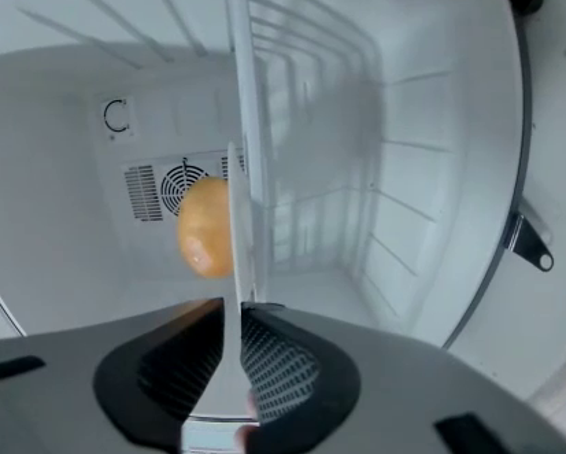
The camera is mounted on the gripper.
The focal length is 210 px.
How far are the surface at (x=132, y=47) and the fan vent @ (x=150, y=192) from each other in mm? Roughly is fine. 192 millimetres
